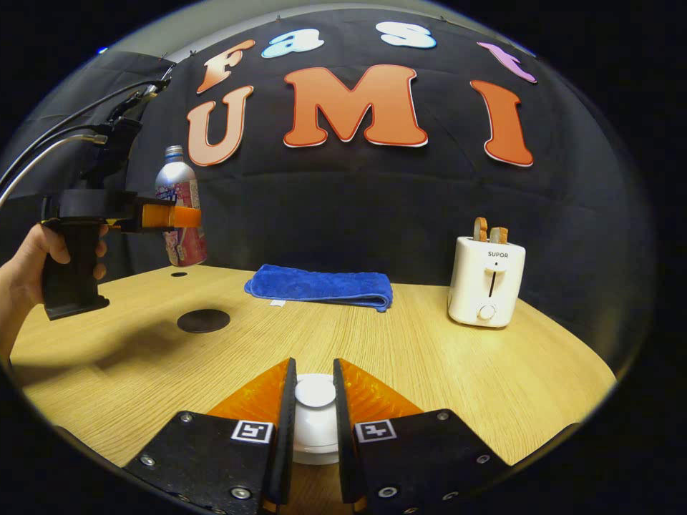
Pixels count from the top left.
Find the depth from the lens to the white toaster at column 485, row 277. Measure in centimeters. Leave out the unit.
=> 32.2
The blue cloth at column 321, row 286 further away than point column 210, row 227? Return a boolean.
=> False
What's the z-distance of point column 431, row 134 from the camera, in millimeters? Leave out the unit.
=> 447
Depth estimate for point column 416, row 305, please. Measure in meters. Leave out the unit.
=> 0.456
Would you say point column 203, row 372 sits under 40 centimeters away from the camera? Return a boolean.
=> True
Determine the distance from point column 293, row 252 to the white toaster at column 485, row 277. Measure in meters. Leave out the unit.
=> 0.488
